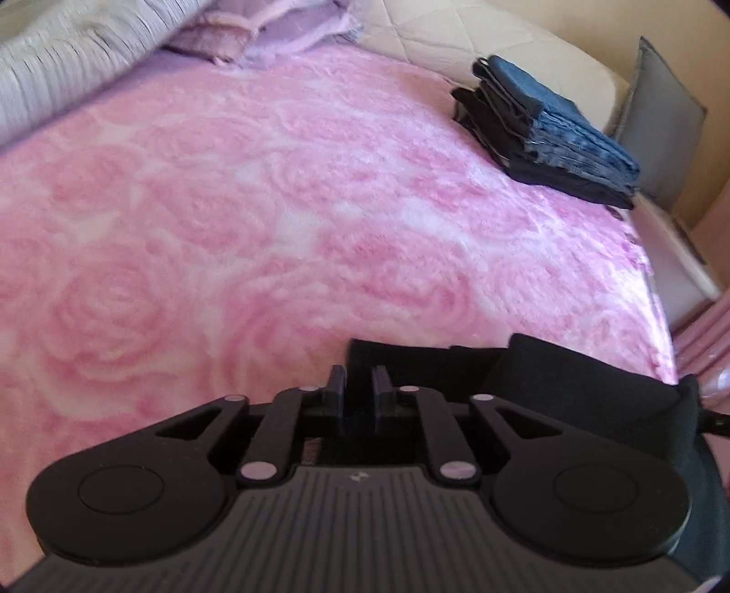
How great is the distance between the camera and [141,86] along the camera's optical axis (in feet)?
1.136

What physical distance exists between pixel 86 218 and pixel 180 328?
0.136 meters

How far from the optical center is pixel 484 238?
0.921ft

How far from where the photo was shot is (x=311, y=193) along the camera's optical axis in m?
0.264

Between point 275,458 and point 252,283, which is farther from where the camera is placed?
point 252,283

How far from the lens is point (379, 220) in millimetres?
262

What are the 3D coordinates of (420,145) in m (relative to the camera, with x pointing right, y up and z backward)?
(0.074, 0.184, -0.372)

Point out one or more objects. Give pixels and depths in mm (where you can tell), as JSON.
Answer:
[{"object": "grey cushion", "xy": [657, 136]}, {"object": "cream quilted headboard", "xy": [456, 41], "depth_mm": 606}, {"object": "striped rolled duvet", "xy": [68, 54]}]

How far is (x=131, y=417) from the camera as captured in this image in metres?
0.131

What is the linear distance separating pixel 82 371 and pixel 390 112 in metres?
0.453

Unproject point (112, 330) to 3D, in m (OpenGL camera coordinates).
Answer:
(-0.134, -0.016, -0.153)

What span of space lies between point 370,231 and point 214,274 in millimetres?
117

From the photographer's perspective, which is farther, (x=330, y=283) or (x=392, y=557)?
(x=330, y=283)

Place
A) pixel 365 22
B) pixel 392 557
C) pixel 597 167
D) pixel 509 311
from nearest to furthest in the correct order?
1. pixel 392 557
2. pixel 509 311
3. pixel 597 167
4. pixel 365 22

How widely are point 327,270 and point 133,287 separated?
0.122 metres

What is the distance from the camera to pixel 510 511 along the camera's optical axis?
4.8 centimetres

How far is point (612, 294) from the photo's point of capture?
28.4 centimetres

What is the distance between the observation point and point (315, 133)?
33.2cm
